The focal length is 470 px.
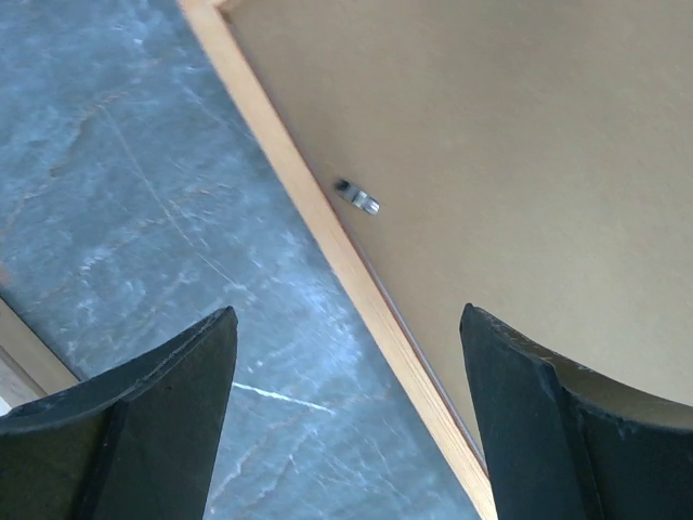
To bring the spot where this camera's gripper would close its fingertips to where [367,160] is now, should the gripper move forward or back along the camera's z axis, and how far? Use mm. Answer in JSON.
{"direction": "forward", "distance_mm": 85}

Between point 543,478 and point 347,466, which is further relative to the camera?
point 347,466

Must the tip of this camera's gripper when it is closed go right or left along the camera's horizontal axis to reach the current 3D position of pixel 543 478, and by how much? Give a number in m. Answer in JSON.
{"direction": "right", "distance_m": 0.037}

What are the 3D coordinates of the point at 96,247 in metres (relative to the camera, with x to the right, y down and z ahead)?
(-0.134, -0.007, 0.254)

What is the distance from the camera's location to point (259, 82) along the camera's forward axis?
22.2cm

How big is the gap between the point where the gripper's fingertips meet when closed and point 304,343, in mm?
114

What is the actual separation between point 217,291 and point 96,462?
0.192m

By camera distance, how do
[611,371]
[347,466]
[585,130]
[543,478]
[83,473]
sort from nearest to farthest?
[83,473], [543,478], [585,130], [611,371], [347,466]

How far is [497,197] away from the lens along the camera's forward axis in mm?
231

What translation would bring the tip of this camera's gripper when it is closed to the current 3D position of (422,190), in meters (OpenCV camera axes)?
(0.037, -0.054, 0.086)

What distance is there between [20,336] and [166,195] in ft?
0.374

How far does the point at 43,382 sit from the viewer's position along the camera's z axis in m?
0.254

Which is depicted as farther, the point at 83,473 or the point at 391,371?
the point at 391,371

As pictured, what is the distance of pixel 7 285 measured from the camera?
0.862 ft

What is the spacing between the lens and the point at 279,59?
0.226m

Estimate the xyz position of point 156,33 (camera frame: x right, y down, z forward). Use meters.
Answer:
(-0.092, -0.110, 0.228)

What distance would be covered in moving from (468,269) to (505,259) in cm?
1.9

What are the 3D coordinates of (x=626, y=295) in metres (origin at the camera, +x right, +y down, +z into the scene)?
(0.145, 0.018, 0.238)

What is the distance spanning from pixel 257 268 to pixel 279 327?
3.5 cm

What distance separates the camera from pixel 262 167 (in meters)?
0.238

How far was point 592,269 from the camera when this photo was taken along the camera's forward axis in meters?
0.236

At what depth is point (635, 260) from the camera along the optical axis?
23.4 centimetres

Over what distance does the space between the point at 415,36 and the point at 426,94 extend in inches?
1.05

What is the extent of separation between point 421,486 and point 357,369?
0.270ft

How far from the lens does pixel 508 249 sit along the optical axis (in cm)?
23.6

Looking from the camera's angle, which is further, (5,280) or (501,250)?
(5,280)

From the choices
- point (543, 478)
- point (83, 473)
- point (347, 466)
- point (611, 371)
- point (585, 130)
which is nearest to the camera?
point (83, 473)
